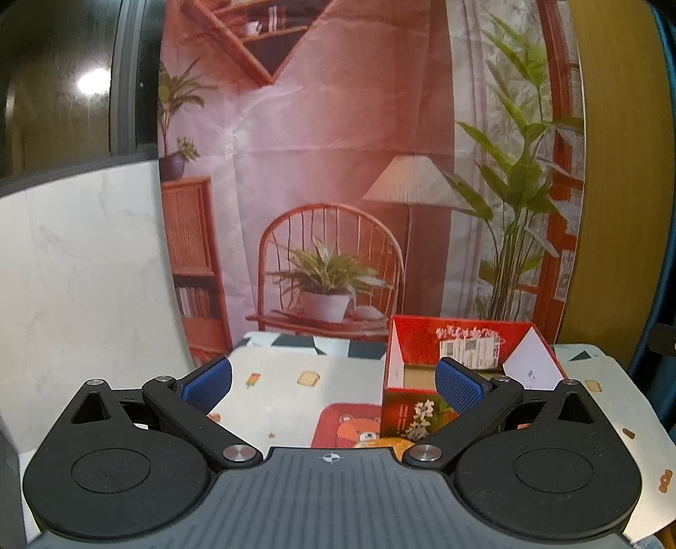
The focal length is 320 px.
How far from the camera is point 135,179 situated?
1.021 m

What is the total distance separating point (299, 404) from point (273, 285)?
42.0cm

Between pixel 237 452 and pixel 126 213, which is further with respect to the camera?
pixel 126 213

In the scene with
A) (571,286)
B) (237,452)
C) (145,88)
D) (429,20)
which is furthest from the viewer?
(145,88)

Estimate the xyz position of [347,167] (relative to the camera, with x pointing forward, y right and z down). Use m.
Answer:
(0.727, 0.037, -0.275)

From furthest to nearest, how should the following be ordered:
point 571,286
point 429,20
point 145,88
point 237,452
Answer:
1. point 145,88
2. point 571,286
3. point 429,20
4. point 237,452

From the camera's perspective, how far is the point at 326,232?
0.802 m

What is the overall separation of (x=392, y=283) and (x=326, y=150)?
38.1 centimetres

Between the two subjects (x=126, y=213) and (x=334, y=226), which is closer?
(x=334, y=226)

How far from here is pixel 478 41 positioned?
52.6 cm

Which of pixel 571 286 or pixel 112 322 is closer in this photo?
pixel 571 286

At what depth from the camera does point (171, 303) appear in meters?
1.230

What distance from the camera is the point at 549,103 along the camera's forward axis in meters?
0.533

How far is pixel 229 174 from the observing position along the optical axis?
0.782 m

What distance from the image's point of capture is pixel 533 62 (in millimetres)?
503

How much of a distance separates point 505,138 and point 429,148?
19.8cm

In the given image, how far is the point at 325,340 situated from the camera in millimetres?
771

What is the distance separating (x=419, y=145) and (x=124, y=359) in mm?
1301

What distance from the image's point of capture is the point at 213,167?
782 mm

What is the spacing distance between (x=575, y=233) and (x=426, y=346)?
20.46 inches

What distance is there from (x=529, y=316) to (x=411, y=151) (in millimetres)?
550

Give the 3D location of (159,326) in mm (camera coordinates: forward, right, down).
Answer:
(1193, -745, 200)

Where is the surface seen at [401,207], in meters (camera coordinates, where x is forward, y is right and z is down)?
(0.736, 0.169, -0.176)
